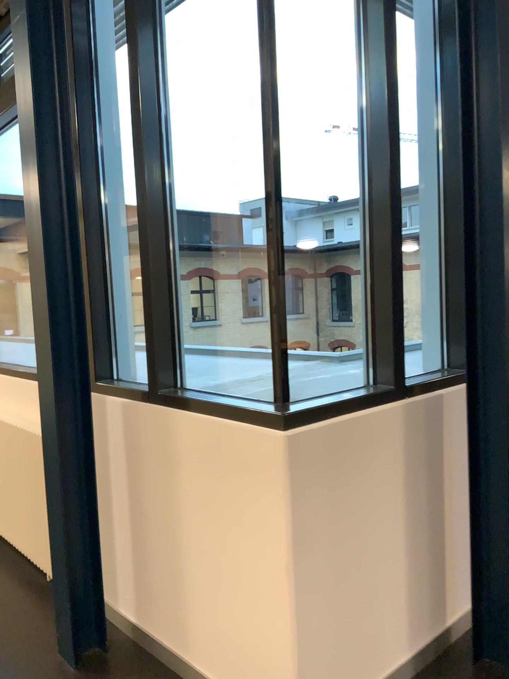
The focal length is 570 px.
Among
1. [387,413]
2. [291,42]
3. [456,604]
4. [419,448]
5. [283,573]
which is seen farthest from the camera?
[291,42]

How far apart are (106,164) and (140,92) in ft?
1.81

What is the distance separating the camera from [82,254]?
252 centimetres

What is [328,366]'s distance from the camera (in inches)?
103

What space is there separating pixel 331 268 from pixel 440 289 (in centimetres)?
63

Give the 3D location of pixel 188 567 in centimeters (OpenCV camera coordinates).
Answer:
(-25, 89, 215)

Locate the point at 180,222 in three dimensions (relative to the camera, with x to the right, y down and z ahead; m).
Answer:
(-0.31, -0.46, 2.37)

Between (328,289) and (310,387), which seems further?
(310,387)

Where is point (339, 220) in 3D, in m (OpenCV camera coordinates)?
(0.33, -0.43, 2.20)

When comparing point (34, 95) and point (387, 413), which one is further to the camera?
point (34, 95)

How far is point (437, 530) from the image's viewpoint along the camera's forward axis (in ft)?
7.49

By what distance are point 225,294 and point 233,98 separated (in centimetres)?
269

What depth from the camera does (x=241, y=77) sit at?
4.46m

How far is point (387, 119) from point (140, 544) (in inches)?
77.1

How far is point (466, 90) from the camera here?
2113 millimetres

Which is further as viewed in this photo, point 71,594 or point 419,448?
point 71,594

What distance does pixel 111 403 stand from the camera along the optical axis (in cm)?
251

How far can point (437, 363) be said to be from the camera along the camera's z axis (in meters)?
2.55

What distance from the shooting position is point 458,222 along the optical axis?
85.7 inches

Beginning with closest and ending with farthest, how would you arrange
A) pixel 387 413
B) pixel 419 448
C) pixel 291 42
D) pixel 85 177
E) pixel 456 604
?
pixel 387 413 → pixel 419 448 → pixel 456 604 → pixel 85 177 → pixel 291 42

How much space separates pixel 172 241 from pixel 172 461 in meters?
0.87

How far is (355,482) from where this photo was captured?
1908 mm

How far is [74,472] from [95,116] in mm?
1592
